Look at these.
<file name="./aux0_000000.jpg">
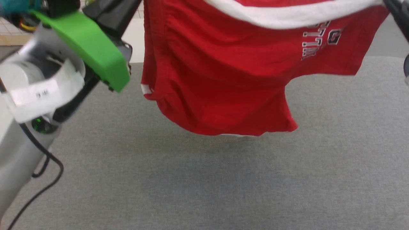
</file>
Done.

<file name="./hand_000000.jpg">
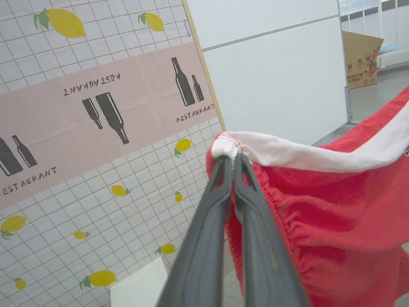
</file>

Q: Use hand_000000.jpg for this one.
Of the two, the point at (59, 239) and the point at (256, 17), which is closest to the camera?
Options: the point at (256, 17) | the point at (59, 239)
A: the point at (59, 239)
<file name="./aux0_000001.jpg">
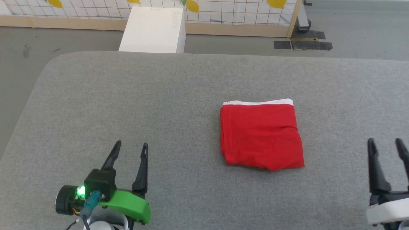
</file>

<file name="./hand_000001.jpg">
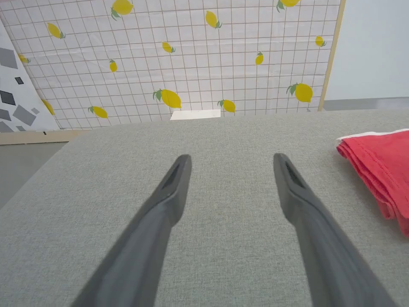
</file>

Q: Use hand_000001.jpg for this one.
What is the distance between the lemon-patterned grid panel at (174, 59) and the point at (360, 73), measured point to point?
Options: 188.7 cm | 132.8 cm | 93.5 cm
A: 93.5 cm
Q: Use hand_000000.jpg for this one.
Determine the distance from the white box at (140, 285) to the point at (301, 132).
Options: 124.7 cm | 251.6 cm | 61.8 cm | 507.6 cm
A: 124.7 cm
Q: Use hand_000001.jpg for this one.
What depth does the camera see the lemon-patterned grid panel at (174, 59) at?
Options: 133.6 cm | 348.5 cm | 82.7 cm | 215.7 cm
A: 82.7 cm
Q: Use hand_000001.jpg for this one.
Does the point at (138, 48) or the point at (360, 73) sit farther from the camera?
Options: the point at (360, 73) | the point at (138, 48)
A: the point at (360, 73)
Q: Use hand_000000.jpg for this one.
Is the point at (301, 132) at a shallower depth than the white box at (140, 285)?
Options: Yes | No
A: No
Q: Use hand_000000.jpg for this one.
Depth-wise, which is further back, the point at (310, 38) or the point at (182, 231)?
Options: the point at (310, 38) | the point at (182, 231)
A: the point at (310, 38)
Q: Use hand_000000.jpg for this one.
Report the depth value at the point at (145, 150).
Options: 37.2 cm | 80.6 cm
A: 80.6 cm
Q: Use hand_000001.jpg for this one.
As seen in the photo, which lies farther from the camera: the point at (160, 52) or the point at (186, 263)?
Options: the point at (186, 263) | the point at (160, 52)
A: the point at (160, 52)
